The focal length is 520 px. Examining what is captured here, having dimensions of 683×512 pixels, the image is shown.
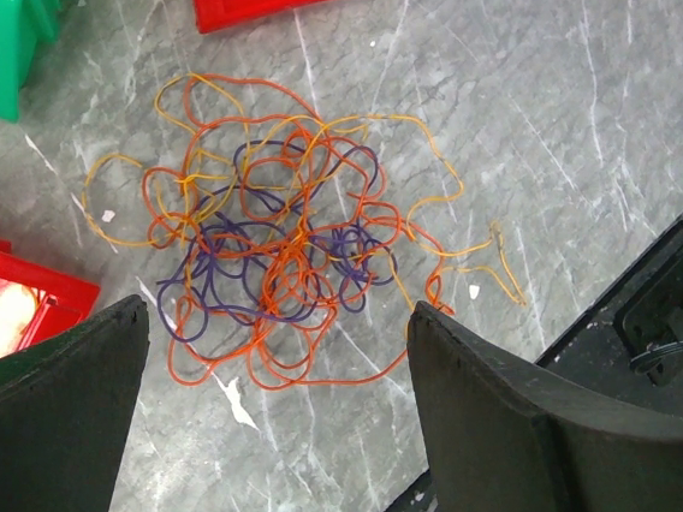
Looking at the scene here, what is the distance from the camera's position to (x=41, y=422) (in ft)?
0.273

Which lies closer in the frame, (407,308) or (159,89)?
(159,89)

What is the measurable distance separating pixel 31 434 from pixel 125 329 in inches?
1.76

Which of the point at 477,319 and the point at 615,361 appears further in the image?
the point at 615,361

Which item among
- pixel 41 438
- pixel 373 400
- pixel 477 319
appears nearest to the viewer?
pixel 41 438

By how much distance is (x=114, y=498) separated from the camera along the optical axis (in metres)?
0.284

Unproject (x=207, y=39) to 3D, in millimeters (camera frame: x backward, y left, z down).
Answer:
(-305, 81, -131)

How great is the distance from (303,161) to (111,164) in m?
0.115

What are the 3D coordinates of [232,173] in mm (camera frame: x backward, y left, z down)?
(-310, 66, -50)

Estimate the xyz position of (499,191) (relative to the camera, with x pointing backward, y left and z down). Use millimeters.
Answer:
(-380, -112, -46)

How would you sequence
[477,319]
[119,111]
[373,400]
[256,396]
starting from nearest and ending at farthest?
[119,111]
[256,396]
[373,400]
[477,319]

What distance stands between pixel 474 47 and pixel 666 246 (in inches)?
8.93

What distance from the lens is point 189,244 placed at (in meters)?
0.300

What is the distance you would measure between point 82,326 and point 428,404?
0.270 feet

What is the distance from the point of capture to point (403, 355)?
13.82 inches

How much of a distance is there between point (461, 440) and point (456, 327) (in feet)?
0.085

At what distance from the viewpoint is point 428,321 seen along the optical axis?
12.7 cm

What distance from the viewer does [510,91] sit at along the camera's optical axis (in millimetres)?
384

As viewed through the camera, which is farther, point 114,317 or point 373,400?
point 373,400

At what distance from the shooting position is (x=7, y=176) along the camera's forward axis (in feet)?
0.868

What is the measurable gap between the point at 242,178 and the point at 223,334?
0.095 metres

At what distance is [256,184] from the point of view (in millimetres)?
315

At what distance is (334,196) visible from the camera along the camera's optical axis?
1.095ft
